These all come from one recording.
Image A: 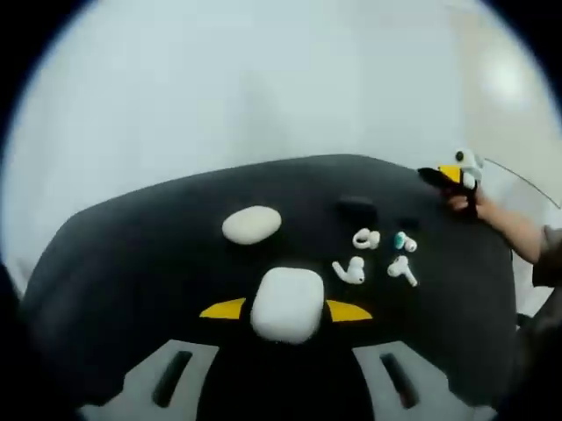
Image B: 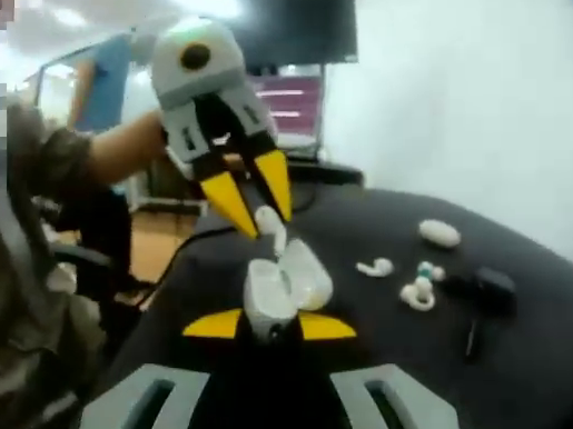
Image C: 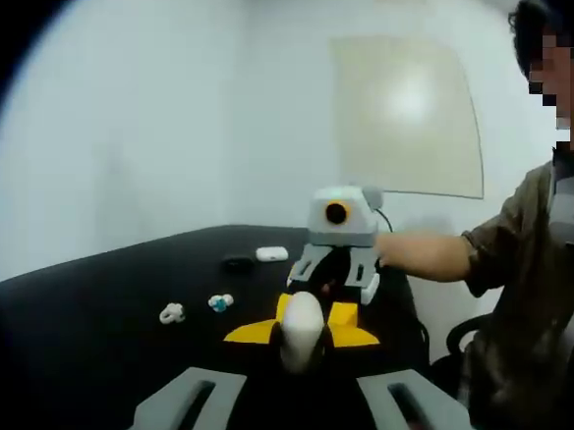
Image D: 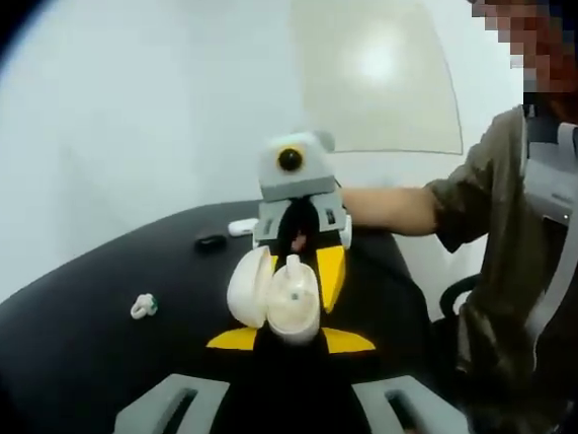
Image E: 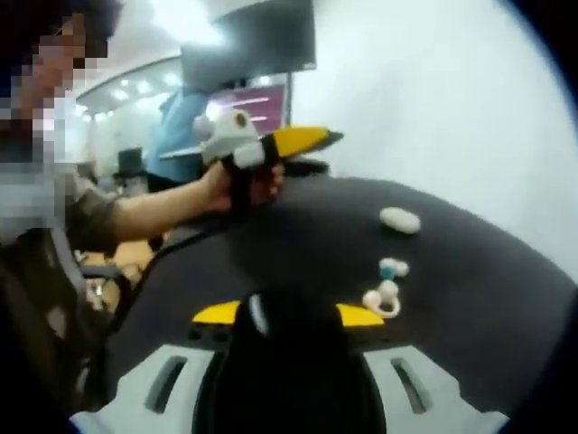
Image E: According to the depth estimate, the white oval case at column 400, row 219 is 23.1 centimeters from the camera.
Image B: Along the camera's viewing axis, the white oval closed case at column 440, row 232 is 26.3 centimeters out.
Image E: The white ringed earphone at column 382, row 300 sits 11.5 centimeters from the camera.
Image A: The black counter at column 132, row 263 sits 14.1 centimeters from the camera.
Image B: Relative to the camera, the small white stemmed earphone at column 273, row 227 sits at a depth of 14.4 centimeters.
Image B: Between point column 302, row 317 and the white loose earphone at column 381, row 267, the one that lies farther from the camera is the white loose earphone at column 381, row 267.
